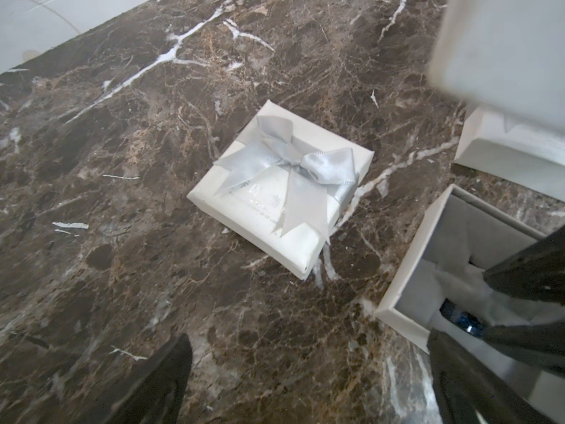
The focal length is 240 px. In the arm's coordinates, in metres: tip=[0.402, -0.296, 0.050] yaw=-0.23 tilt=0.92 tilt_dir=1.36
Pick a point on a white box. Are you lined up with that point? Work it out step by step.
White box: at (532, 156)
Where the gripper would land, going straight down: (311, 342)
Offset right in the picture ≈ 0.134 m
Offset up in the picture ≈ 0.094 m
Picture right, in the arm's axes = (cos(yaw), sin(yaw)) = (cos(-0.23), sin(-0.23)) = (0.974, -0.228)
Picture up, in the arm's axes = (-sin(yaw), cos(yaw)) = (0.228, 0.974)
Move = offset right × picture right + offset up × picture up = 0.134 × (0.974, -0.228) + 0.094 × (0.228, 0.974) = (0.152, 0.061) m
Target = tip + move = (0.402, -0.296) + (0.152, 0.061) = (0.554, -0.235) m
Distance to move = √(0.152² + 0.061²) = 0.164 m
Lined up (within 0.02 m)? 0.164 ≥ 0.02, so no
